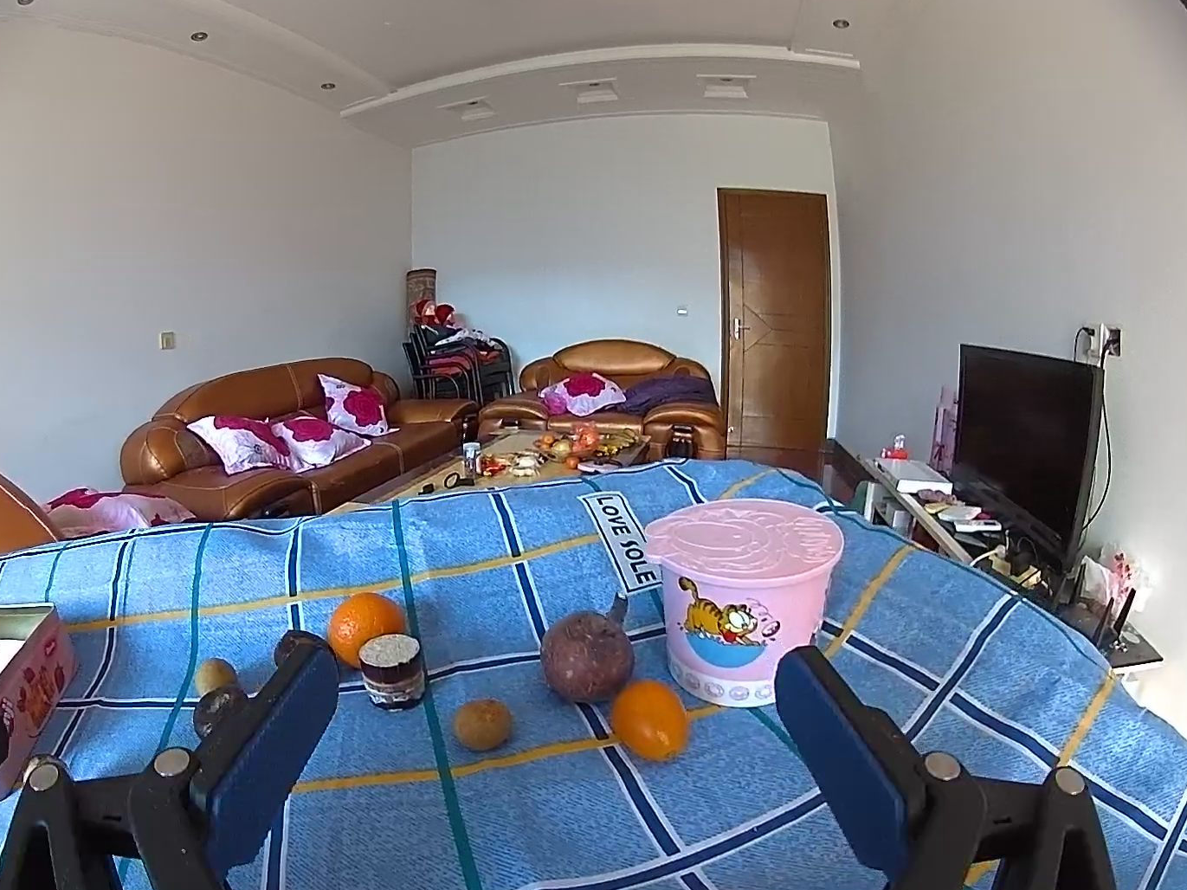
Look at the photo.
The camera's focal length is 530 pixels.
### Compute the depth of the pink lidded bucket in camera coordinates. (in millimetres) A rough figure will do. Number only. Answer "missing" if you can't see it.
227

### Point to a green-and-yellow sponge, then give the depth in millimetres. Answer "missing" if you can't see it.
missing

### Where in the image can you see a big orange? Answer "missing" if you can't see it.
(364, 628)

### Find the depth of the small jar. (in millimetres) A rough figure will do. Number only. Answer "missing" if you can't see it.
253

